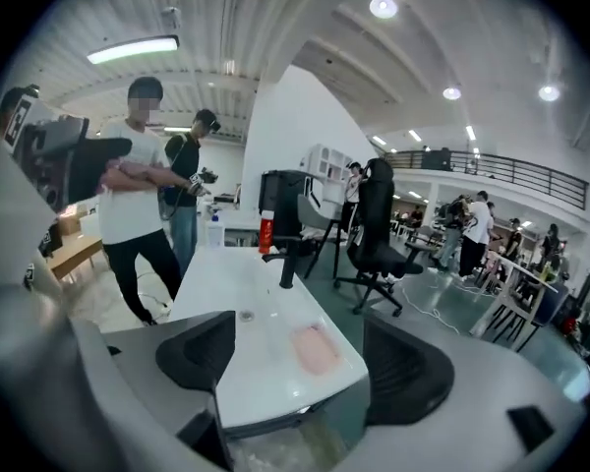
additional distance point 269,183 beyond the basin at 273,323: 1440 mm
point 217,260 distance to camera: 580 mm
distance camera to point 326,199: 3257 mm
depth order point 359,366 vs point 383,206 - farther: point 383,206
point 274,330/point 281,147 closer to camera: point 274,330
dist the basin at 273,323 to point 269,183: 1705 mm
